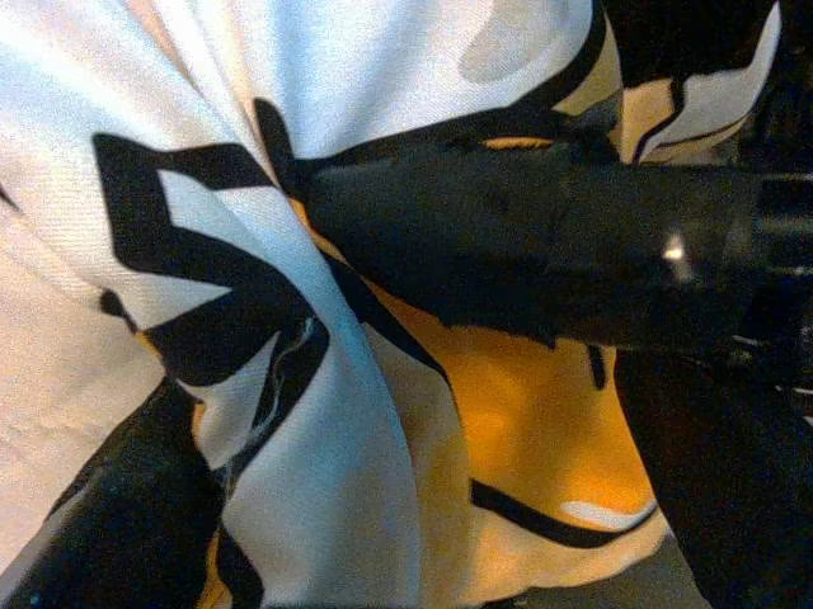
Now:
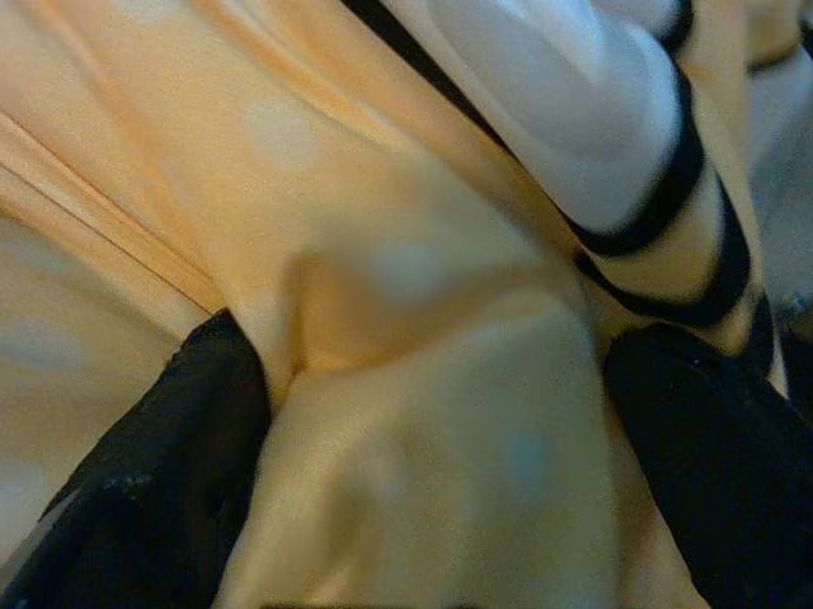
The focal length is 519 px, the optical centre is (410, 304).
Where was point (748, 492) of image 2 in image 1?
on the gripper
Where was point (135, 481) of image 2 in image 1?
on the gripper
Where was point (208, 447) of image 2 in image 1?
on the gripper
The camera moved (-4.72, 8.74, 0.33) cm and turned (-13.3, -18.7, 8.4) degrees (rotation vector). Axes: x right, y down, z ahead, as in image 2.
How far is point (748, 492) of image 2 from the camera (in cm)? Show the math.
Match in image 1: it moves with the camera, so can't triangulate
Depth: about 6.5 cm
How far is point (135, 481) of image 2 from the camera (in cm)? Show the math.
Match in image 1: it moves with the camera, so can't triangulate
Depth: about 5.7 cm
